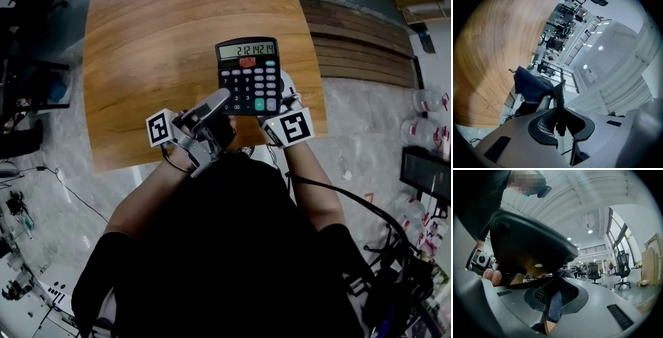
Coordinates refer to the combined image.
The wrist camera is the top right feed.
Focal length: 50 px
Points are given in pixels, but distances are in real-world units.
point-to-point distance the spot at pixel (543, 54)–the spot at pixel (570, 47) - 11.1 feet.
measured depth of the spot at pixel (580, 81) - 18.1 feet.
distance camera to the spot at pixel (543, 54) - 15.1 feet.
